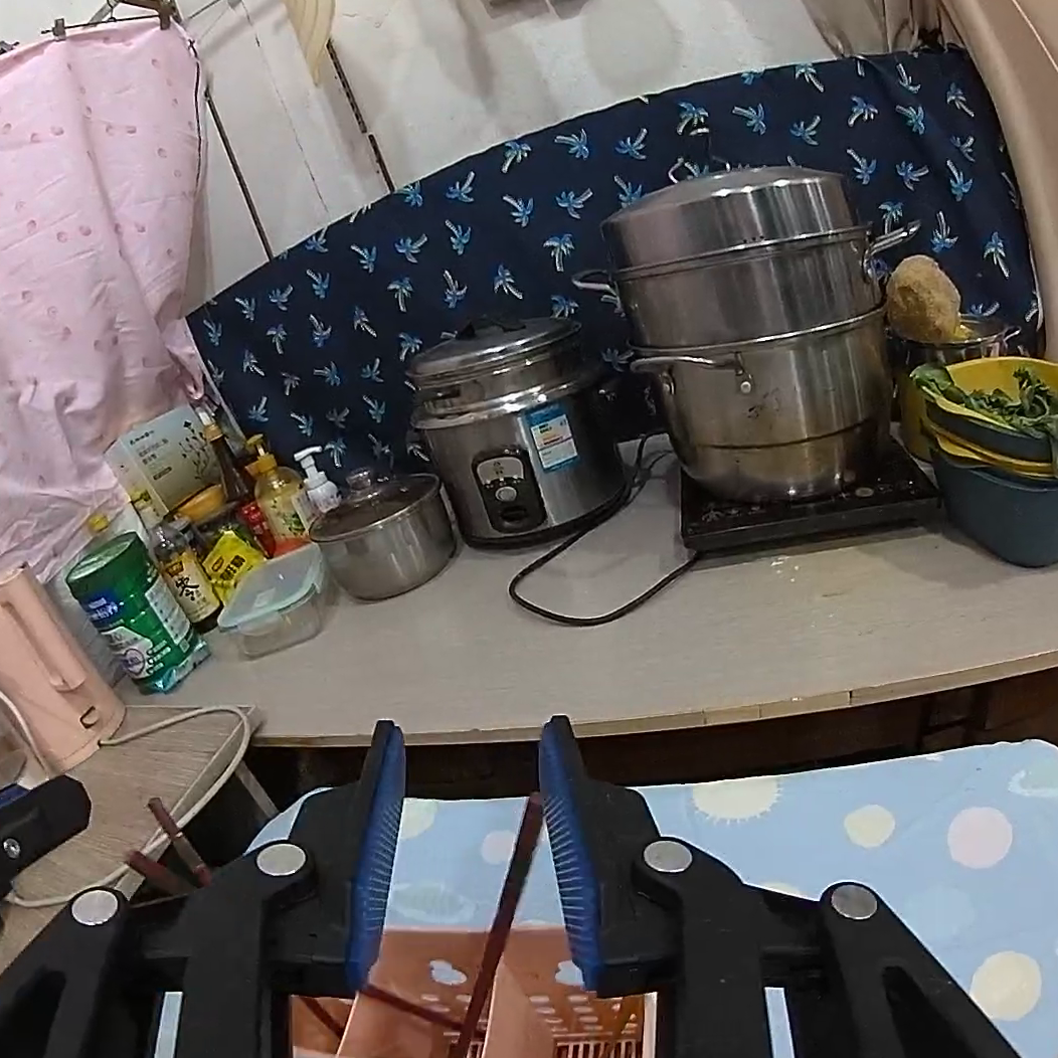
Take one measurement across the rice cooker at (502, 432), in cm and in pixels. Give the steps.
Real size: about 23.4 cm
Edges: (424, 442), (609, 419)
Size in the image = sqrt((609 - 424)^2 + (442 - 419)^2) = 186 px
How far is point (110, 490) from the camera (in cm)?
94.5
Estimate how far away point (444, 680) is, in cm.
60.1
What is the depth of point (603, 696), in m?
0.499
